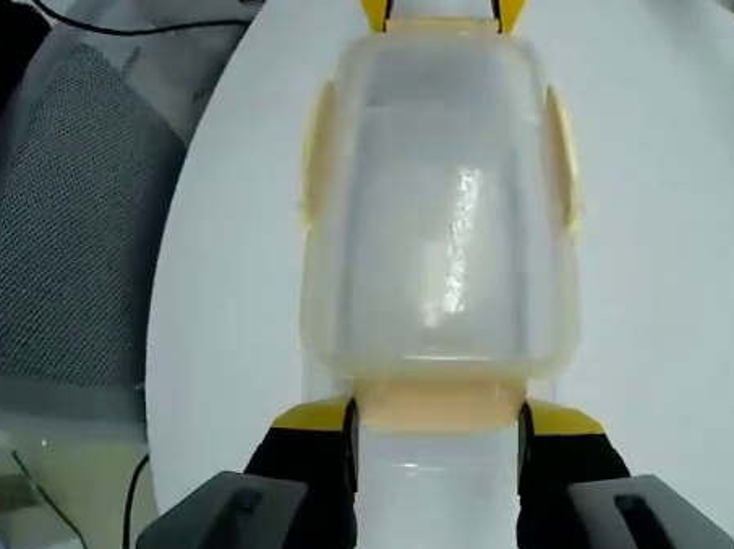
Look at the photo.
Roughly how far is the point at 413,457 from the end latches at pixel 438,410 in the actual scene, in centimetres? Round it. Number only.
9

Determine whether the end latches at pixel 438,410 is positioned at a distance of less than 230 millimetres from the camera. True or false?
true

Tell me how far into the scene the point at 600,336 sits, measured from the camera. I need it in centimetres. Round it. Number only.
18

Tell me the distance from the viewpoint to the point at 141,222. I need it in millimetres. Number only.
262

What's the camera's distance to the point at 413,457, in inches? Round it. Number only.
7

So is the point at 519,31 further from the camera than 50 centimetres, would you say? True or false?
false

